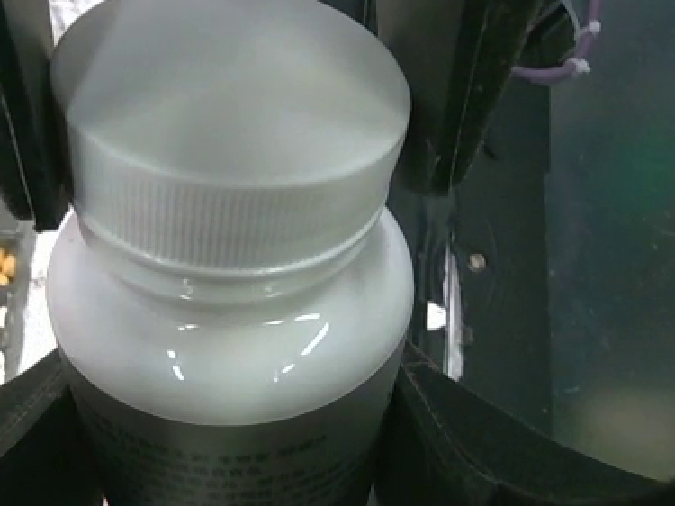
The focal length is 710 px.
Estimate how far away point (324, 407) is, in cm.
8.7
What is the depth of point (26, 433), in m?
0.09
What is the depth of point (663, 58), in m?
0.50
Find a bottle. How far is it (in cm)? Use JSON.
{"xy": [229, 271], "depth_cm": 7.4}
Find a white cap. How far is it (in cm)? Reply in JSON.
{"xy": [238, 112], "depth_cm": 7.2}
